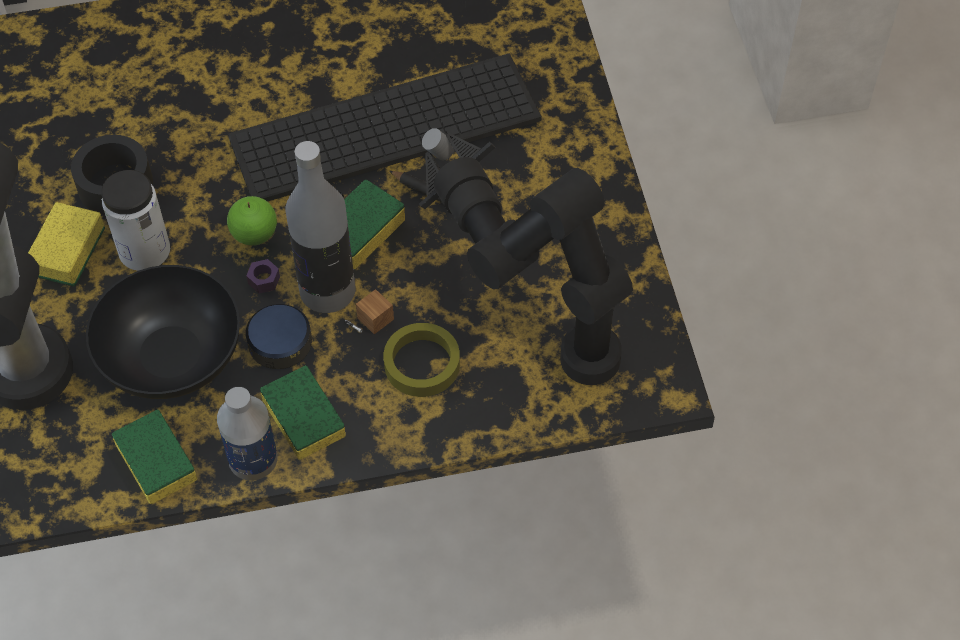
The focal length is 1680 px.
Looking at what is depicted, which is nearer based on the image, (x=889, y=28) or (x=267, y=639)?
(x=267, y=639)

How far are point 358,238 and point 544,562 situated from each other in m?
0.760

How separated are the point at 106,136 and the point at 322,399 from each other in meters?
0.530

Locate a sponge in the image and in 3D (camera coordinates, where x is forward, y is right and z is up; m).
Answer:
(154, 456), at (2.105, -0.409, -0.171)

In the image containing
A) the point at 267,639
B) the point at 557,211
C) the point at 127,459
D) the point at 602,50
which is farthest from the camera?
the point at 602,50

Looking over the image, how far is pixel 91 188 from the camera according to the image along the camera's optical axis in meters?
2.313

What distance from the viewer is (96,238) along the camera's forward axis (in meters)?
2.313

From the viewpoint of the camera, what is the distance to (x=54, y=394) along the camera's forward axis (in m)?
2.175

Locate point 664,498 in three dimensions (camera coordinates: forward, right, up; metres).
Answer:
(2.832, 0.312, -0.302)

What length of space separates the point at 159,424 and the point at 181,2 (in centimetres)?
75.9

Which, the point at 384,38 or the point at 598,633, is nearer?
the point at 384,38

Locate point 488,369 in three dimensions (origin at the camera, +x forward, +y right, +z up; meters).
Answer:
(2.207, 0.011, -0.065)

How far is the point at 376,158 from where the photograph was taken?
2.381 m

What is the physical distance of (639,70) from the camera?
3.348 m

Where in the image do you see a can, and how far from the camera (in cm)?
(278, 336), 219.5 cm

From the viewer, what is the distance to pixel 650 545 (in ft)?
9.138

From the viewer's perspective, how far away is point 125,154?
7.785 ft

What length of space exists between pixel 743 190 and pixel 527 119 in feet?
2.884

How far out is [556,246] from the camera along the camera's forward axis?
7.592 ft
